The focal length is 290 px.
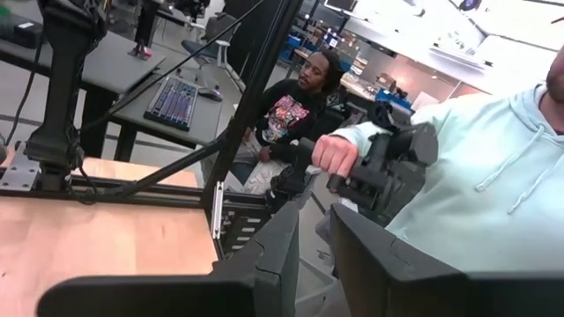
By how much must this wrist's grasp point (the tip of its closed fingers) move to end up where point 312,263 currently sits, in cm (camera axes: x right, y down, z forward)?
(18.9, 70.7, 191.3)

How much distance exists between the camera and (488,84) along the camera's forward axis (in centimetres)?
470.8

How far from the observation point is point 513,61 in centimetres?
450.0

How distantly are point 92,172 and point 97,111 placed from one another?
307 millimetres

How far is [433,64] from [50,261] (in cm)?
581.2

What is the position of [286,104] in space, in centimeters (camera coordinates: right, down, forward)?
(1.5, -32.8, 164.4)

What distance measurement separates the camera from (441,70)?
5.034 m

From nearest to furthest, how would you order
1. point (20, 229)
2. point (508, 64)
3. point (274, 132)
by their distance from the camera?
point (20, 229) → point (274, 132) → point (508, 64)

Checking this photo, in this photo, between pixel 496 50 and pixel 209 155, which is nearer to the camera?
pixel 209 155

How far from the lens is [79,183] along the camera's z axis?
681mm

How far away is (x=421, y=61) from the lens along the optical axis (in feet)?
16.742

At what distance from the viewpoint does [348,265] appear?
8.3cm

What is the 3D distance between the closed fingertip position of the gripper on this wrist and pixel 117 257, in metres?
0.619

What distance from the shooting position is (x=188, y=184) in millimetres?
884

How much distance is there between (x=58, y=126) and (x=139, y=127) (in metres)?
0.419

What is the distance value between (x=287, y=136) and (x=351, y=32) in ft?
14.503

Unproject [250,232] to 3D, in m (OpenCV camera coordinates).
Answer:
(-0.112, 0.238, 0.951)

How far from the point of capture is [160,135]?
3.292ft

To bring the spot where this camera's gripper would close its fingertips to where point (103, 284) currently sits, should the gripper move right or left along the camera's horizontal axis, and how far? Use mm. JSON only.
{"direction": "left", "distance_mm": 33}

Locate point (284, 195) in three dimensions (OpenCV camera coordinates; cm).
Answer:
(0.0, 11.4, 95.1)

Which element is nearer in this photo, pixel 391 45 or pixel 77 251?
pixel 77 251

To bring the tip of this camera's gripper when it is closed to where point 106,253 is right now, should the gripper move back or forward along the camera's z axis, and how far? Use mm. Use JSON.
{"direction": "forward", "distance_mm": 471}

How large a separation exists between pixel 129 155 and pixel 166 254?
1.113 metres

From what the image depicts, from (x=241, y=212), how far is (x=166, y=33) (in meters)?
3.538

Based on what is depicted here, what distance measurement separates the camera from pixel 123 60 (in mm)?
1135

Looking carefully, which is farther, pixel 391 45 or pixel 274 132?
pixel 391 45

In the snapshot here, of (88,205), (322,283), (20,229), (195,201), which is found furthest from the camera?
(322,283)
